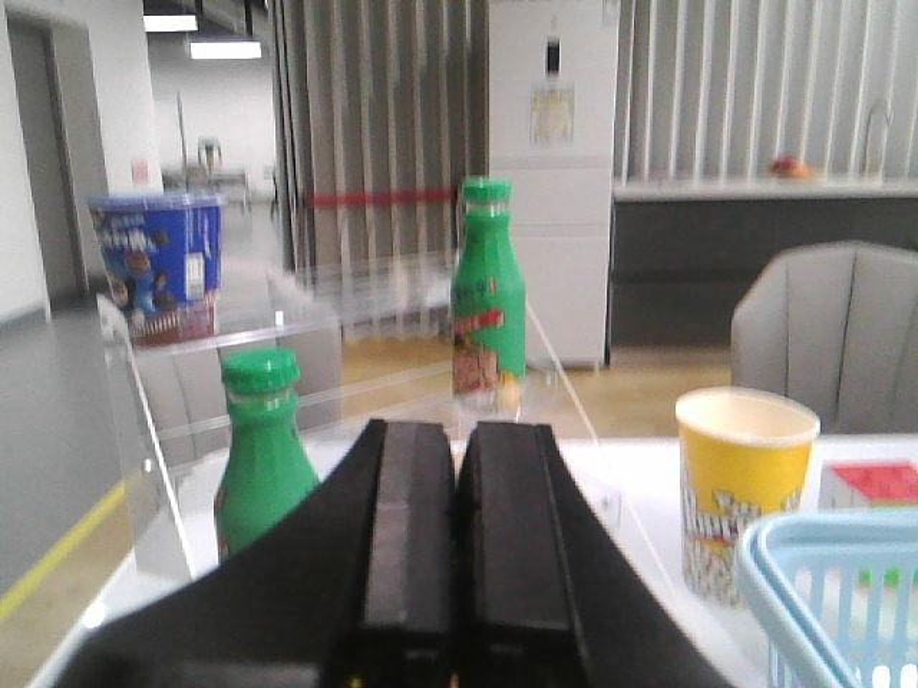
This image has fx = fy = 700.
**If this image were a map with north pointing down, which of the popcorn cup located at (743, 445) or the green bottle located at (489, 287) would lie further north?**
the popcorn cup

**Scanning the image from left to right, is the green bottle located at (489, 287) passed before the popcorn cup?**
yes

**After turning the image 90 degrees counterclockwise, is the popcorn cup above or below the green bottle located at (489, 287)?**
above

